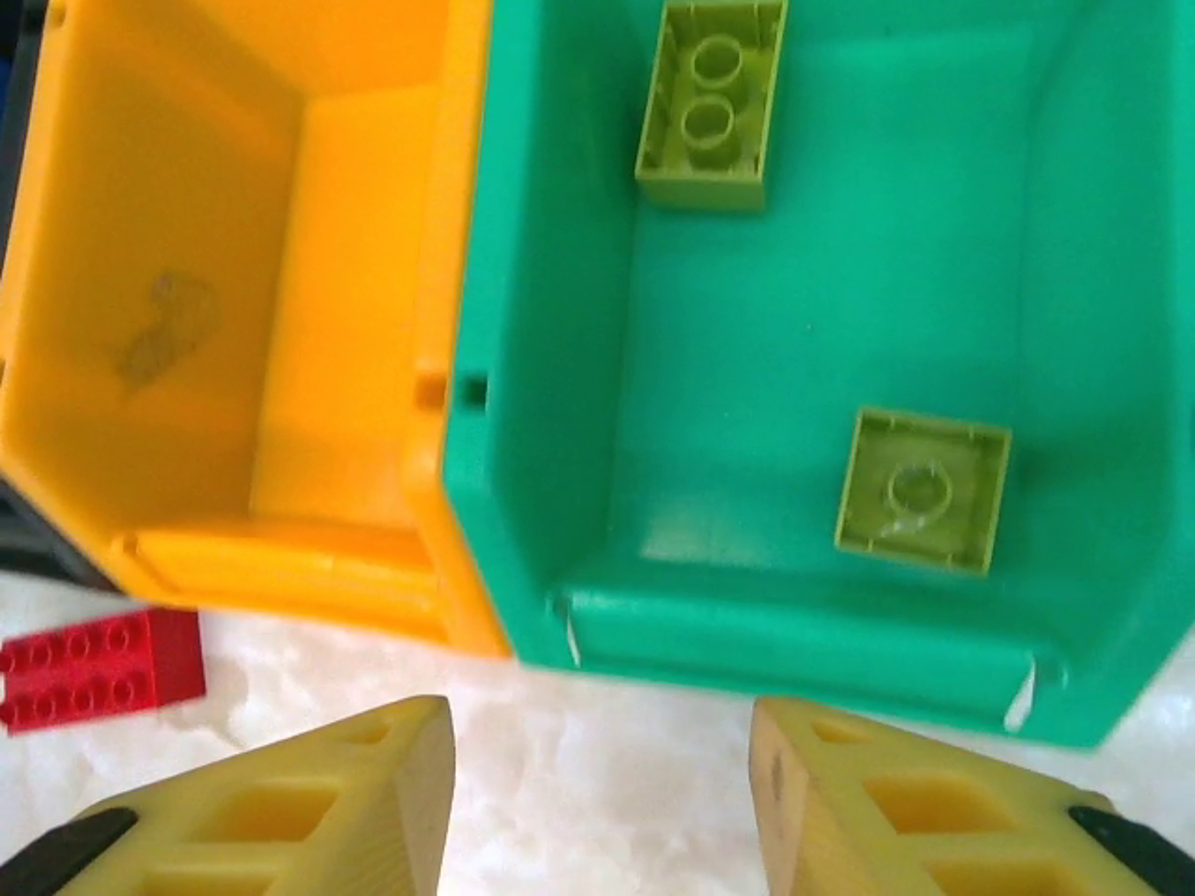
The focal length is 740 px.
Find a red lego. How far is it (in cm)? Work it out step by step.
Pixel: (135, 661)
Edges: (89, 621), (108, 716)
Span in pixels = sqrt((108 - 89)**2 + (716 - 621)**2) = 97 px
True span ~ 3.0 cm
Depth = focal length * true span / span in pixels = 740 * 3.0 / 97 = 22.9 cm
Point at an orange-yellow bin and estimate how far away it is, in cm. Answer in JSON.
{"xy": [230, 290], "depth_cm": 22.3}
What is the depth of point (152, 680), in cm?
22.3
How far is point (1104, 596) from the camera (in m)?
0.117
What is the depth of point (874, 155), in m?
0.191
